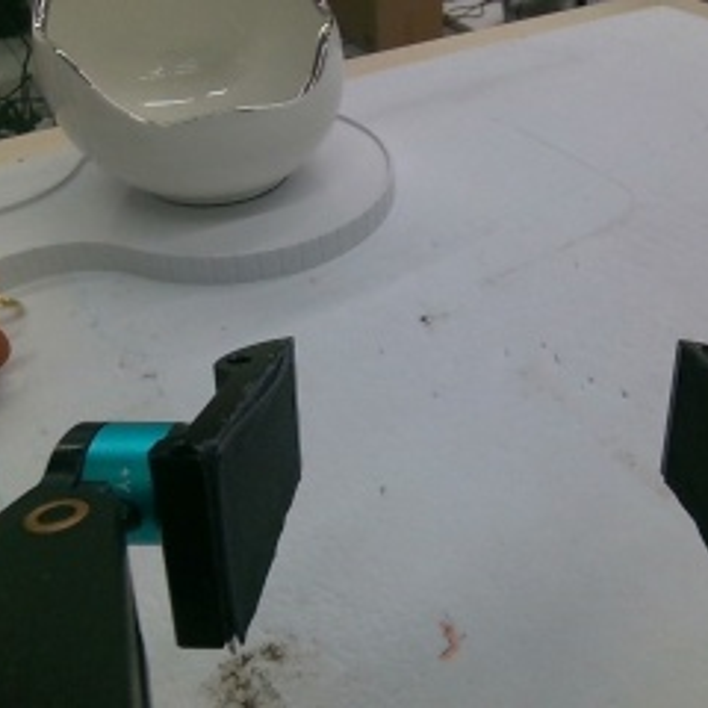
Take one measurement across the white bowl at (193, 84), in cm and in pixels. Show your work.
Actual size ~ 12.2 cm
Edges: (48, 101), (337, 101)
Apparent size = 337 - 48 = 289 px
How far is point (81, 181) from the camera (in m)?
0.33
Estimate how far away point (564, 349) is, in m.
0.27
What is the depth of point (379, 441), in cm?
23.1
